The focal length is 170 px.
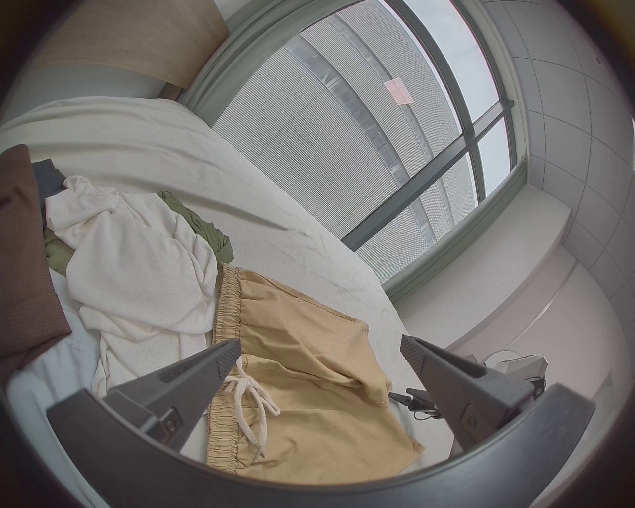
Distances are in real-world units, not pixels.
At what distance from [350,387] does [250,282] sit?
25.0 centimetres

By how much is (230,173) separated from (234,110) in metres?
0.62

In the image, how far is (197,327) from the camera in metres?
0.15

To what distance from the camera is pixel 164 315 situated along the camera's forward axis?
0.386 feet

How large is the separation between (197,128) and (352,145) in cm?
94.4

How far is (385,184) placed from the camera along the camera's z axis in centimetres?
130.1

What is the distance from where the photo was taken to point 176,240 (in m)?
0.18

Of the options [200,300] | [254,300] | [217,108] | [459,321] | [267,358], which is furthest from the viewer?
[459,321]

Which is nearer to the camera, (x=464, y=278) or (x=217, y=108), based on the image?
(x=217, y=108)

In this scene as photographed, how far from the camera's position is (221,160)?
1.765ft

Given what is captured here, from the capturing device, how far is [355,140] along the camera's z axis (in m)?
1.04

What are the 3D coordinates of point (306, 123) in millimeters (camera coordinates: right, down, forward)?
(-68, -815, 913)

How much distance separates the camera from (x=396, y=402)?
0.35 m

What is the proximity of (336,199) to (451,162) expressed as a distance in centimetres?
108.5

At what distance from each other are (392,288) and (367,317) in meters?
1.33

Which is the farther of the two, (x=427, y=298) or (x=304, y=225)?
(x=427, y=298)

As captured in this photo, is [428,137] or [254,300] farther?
[428,137]

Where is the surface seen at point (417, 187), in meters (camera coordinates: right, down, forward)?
(0.833, -0.555, 1.247)

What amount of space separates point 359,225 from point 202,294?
56.43 inches

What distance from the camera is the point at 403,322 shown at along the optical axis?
5.926 feet

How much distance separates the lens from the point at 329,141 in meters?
1.01

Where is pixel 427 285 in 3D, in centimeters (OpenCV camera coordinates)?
(133.0, 37.4, 182.1)

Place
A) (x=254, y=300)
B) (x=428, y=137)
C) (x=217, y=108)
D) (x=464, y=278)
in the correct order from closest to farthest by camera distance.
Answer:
(x=254, y=300)
(x=217, y=108)
(x=428, y=137)
(x=464, y=278)
